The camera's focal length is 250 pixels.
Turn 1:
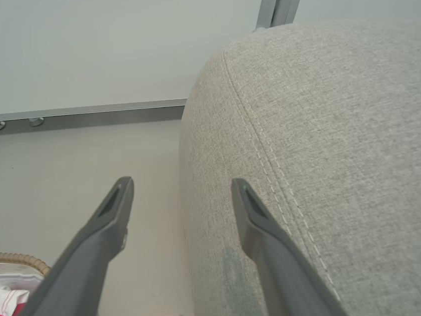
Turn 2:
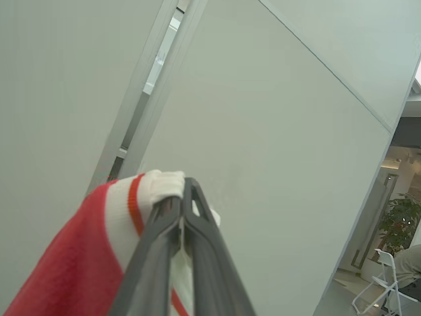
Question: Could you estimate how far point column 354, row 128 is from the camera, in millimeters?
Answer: around 997 millimeters

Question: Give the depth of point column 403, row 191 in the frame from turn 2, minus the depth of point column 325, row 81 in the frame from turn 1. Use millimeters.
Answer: 3719 millimeters

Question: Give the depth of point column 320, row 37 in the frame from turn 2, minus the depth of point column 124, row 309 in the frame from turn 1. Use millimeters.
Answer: 467 millimeters

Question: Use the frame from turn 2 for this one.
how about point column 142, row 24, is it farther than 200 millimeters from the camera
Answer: yep

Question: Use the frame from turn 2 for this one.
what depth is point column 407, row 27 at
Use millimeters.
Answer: around 1095 millimeters

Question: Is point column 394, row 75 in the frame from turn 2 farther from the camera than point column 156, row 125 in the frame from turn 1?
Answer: yep

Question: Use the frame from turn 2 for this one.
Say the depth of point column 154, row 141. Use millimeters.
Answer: around 569 millimeters

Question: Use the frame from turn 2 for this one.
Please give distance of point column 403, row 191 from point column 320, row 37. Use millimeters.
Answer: around 4019 millimeters

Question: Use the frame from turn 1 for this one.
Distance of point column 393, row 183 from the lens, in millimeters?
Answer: around 128 millimeters

